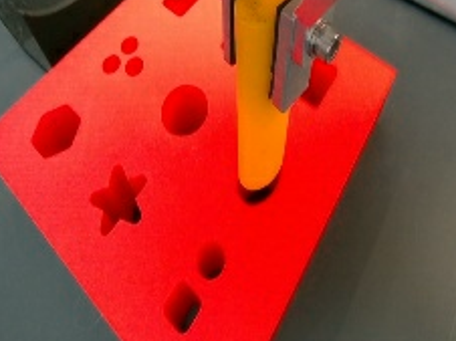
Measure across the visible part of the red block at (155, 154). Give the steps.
True span ≈ 23.0 cm
Opposite edges: (37, 85), (314, 248)
Apparent span = sqrt((314 - 37)^2 + (248 - 85)^2) = 321 px
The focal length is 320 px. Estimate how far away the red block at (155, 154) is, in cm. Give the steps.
Depth = focal length * true span / apparent span = 320 * 23.0 / 321 = 22.9 cm
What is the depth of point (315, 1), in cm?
10.8
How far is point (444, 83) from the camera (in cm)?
30.3
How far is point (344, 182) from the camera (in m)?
0.211
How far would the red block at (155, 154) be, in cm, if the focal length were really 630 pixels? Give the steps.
Depth = focal length * true span / apparent span = 630 * 23.0 / 321 = 45.1 cm
